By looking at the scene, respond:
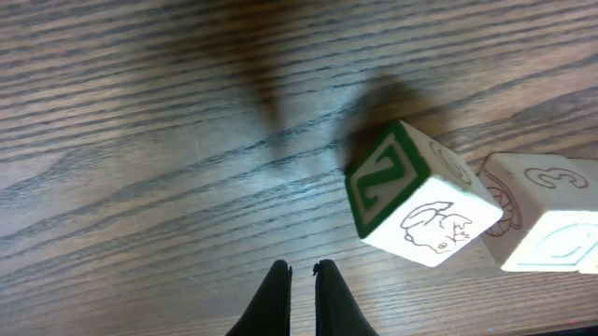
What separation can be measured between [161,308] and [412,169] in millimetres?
152

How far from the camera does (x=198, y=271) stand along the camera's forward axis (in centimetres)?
14.3

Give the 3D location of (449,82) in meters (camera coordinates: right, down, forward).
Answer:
(0.046, -0.026, 0.092)

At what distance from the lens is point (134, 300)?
156 mm

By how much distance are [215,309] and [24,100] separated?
128mm

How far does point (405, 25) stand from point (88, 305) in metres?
0.192

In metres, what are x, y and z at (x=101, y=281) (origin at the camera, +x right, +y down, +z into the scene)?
(-0.095, 0.054, 0.144)

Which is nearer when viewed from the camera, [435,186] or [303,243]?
[435,186]

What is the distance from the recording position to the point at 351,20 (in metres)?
0.080

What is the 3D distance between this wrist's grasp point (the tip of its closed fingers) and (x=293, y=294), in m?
0.072

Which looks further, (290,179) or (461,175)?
(290,179)

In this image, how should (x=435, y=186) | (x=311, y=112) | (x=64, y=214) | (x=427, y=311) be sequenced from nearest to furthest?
(x=435, y=186)
(x=311, y=112)
(x=64, y=214)
(x=427, y=311)

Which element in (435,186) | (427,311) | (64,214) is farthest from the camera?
(427,311)

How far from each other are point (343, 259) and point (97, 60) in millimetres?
121

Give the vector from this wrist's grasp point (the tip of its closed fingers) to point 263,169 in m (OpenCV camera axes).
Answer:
(-0.012, -0.034, 0.013)

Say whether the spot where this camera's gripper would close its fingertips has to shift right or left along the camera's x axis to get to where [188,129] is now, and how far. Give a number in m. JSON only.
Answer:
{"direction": "left", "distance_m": 0.035}

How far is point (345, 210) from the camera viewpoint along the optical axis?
123 mm

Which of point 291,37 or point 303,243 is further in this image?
point 303,243

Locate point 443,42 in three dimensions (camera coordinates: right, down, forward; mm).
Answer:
(40, -35, 84)

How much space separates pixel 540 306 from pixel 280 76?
8.19 inches

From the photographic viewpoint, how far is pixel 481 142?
0.347ft

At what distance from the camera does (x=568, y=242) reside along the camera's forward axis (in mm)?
94

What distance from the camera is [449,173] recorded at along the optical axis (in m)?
0.081

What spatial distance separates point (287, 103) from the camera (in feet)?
0.306

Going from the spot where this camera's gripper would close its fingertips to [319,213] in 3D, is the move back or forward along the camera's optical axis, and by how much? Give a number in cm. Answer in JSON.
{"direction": "forward", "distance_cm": 2.8}

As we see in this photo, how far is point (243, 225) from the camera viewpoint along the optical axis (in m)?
0.126
